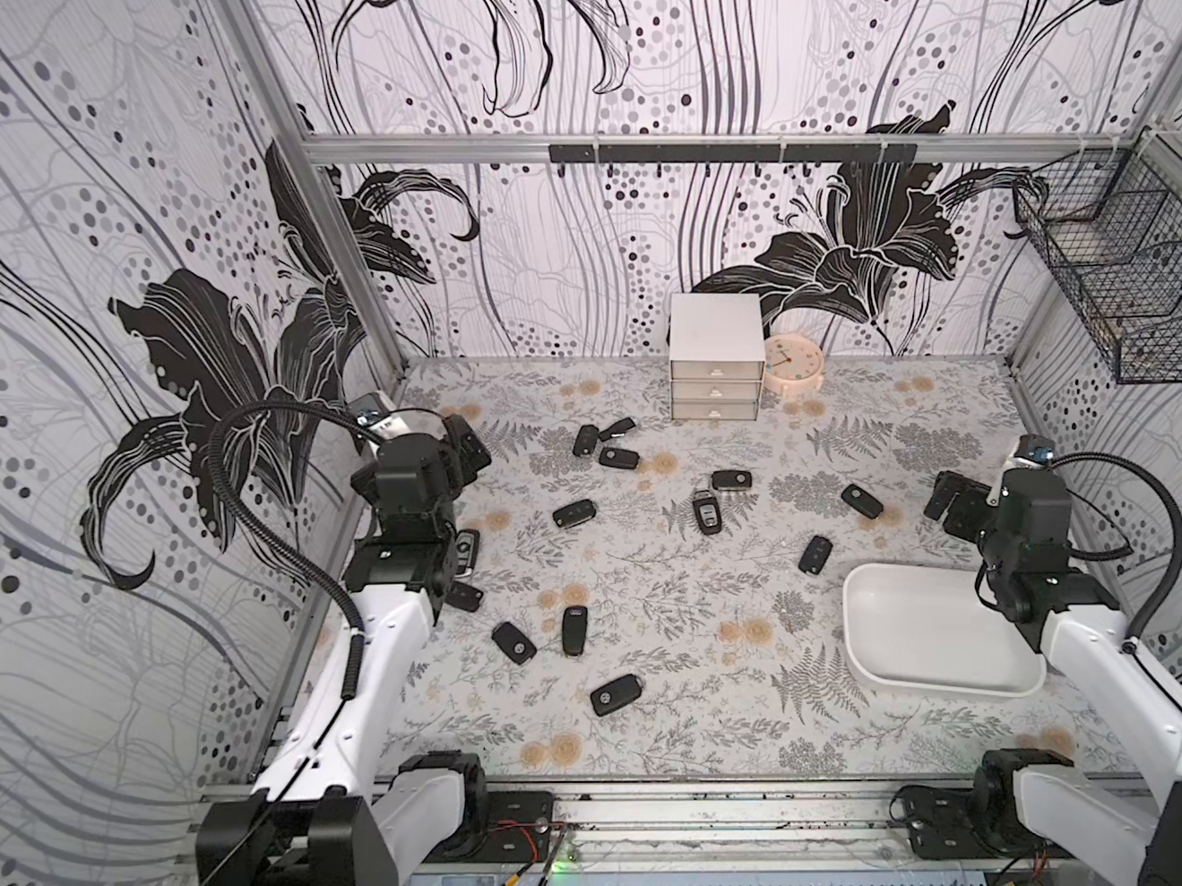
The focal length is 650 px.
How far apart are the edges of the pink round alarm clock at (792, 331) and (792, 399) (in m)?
0.139
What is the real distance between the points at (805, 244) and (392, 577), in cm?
81.9
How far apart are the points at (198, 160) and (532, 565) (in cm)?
65.3
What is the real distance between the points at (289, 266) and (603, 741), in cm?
78.0
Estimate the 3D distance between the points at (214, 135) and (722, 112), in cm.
63.7
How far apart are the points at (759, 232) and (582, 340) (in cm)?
38.8
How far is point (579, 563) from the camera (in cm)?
97.3
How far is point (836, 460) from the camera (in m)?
1.088
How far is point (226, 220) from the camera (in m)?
0.805
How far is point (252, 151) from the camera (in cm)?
85.4
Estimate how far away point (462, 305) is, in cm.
117.6
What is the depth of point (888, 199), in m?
1.030
